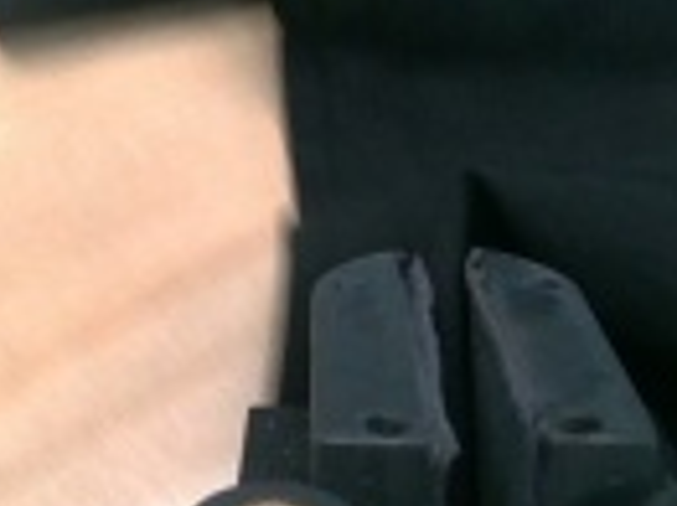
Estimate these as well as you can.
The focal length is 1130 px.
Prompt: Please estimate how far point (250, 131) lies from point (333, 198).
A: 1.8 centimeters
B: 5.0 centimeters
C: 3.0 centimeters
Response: A

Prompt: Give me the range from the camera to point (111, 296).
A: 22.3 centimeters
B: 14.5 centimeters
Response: B

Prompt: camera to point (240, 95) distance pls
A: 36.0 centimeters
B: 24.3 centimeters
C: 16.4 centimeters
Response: C

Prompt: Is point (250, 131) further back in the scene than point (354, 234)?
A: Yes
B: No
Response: A

